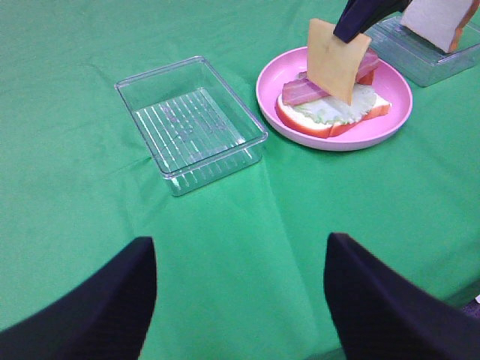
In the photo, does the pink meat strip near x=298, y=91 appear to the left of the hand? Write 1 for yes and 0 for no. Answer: 0
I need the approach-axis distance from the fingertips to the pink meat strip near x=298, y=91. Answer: 399 mm
